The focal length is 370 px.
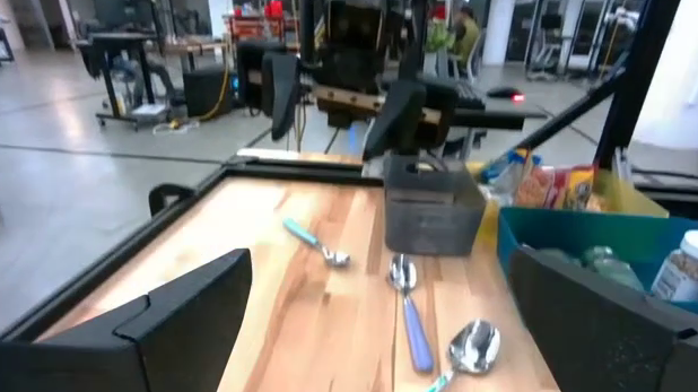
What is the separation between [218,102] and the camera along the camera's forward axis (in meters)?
4.400

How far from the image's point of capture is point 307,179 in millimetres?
746

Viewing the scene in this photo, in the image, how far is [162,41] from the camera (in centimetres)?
392.7

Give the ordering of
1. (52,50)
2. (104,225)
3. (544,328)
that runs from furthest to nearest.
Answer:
(52,50)
(104,225)
(544,328)

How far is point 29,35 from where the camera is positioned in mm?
5327

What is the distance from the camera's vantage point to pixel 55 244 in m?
2.031

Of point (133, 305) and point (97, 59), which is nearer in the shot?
point (133, 305)

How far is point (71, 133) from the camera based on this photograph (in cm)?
384.8

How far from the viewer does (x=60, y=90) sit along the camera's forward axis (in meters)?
5.144

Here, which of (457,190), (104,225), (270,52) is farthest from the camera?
(104,225)

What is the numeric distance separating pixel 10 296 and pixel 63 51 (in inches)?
219.59

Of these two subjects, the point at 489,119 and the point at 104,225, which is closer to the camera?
the point at 489,119

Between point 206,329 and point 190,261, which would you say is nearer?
point 206,329

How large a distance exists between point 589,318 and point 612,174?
0.693m

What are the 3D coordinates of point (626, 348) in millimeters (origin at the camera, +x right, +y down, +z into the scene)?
(52, 29, 67)

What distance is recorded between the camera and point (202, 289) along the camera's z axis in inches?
3.07

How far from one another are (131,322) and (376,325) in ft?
1.170

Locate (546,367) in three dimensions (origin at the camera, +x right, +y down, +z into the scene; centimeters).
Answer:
(18.9, 16.5, 34.6)

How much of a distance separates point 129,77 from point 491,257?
465.7cm

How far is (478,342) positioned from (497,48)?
216.91 inches

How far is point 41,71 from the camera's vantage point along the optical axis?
5.477 meters

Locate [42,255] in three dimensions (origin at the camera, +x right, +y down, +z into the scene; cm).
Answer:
(-164.0, 32.0, 193.0)

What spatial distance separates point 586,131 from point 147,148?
4420mm
